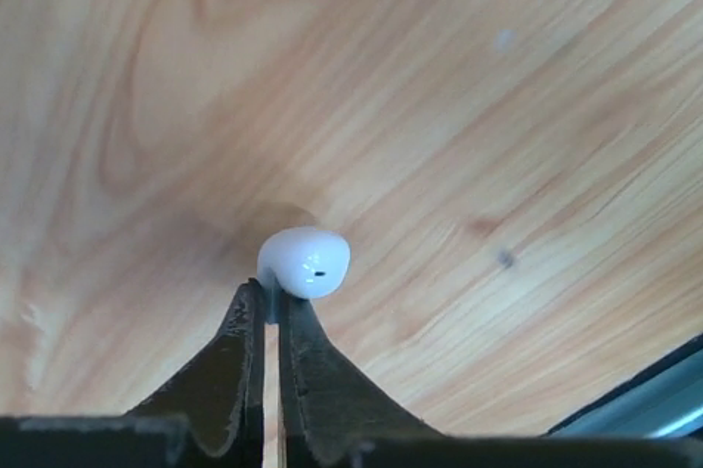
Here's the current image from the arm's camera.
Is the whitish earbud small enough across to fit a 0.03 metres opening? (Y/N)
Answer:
Y.
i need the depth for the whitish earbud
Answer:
0.129 metres.
